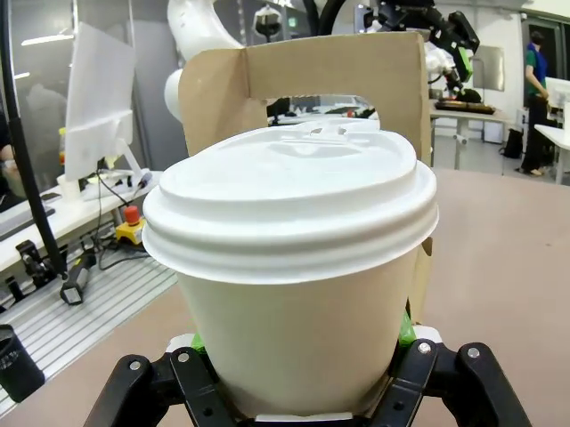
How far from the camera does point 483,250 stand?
35.9cm

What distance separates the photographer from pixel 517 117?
4.512 meters

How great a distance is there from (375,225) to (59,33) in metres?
3.141

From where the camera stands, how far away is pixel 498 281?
29.8 centimetres

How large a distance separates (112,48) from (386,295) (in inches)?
38.56

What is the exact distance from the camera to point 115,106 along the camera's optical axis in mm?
905

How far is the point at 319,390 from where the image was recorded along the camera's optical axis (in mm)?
84

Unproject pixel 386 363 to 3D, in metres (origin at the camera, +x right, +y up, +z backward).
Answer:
(0.033, -0.046, -0.095)

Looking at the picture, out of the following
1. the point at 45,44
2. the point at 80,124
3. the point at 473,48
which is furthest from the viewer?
the point at 45,44

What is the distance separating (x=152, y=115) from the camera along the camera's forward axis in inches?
125.18

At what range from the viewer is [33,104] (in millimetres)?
1920

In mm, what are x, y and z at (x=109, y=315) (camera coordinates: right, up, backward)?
(-332, -177, -535)

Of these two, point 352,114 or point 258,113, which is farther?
point 352,114

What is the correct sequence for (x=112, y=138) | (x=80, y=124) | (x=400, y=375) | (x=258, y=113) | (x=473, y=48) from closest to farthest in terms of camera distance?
(x=400, y=375) → (x=258, y=113) → (x=473, y=48) → (x=80, y=124) → (x=112, y=138)

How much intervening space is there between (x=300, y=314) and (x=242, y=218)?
0.024m

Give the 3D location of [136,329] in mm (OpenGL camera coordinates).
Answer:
(-152, -110, -296)

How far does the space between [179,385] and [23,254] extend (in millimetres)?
732

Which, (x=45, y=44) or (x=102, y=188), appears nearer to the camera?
(x=102, y=188)

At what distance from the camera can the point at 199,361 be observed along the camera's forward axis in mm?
95

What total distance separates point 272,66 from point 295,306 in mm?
114

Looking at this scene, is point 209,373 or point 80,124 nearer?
point 209,373

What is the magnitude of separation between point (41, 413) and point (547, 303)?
0.492 meters

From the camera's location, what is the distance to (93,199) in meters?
0.837
